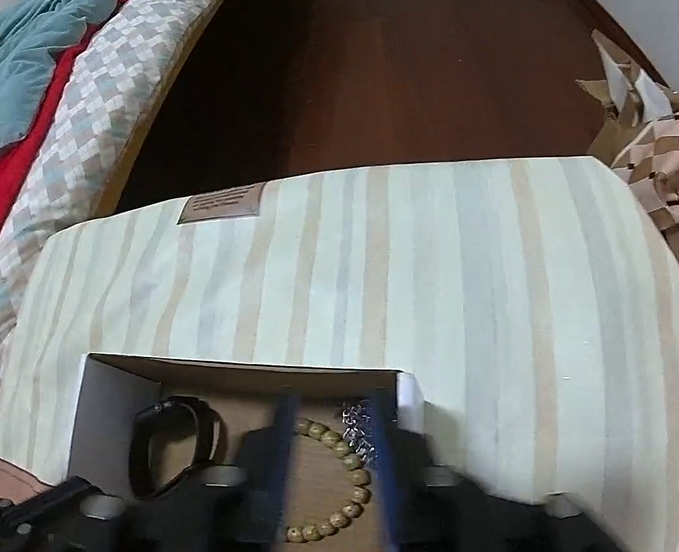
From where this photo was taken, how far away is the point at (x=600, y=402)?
17 cm
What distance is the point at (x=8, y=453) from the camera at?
26 cm
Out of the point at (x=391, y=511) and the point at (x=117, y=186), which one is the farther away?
the point at (x=117, y=186)
